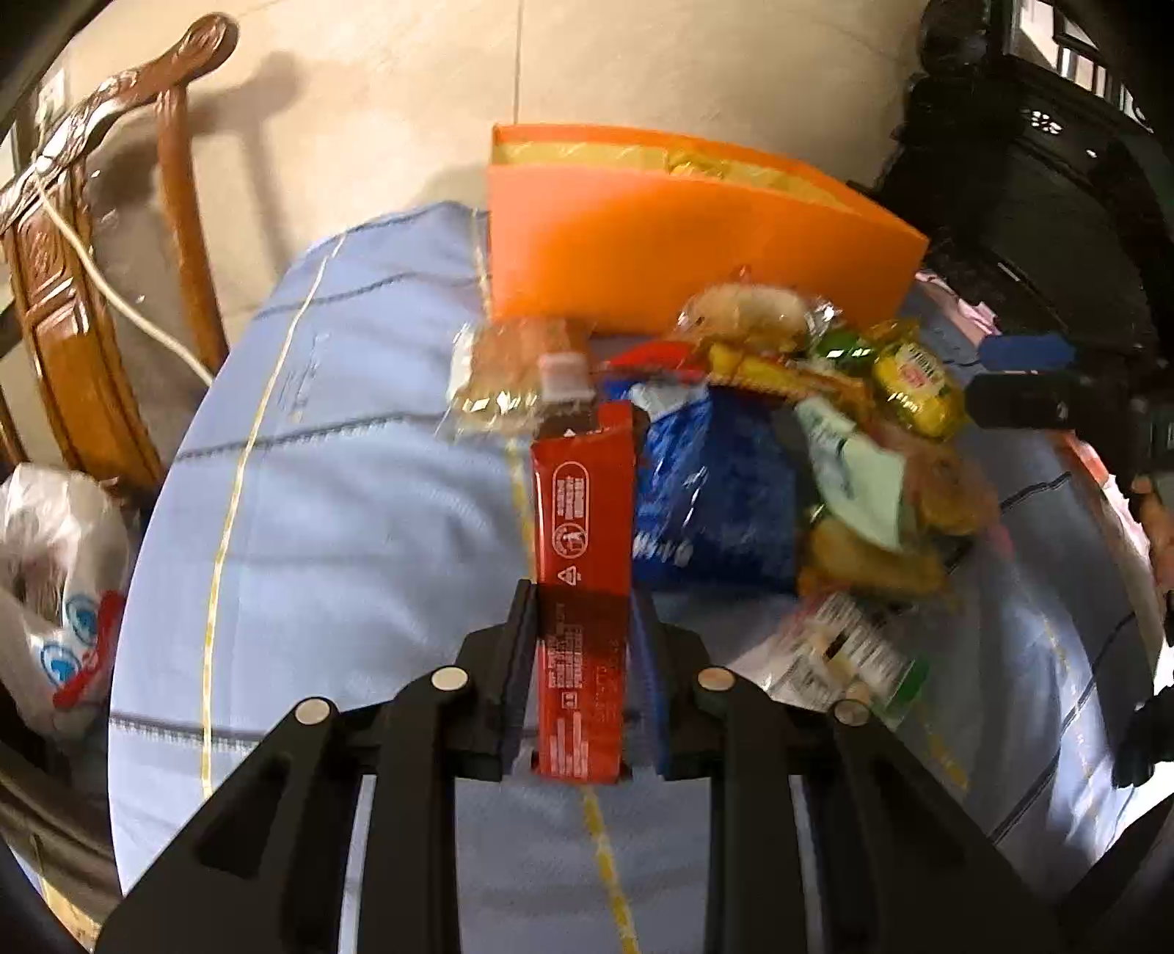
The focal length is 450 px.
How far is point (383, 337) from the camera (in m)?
0.282
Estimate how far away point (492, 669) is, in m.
0.080
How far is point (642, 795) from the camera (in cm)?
13.2
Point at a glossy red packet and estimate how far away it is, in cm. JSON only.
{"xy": [585, 475], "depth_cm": 10.7}
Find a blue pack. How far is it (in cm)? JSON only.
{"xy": [715, 485], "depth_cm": 16.3}
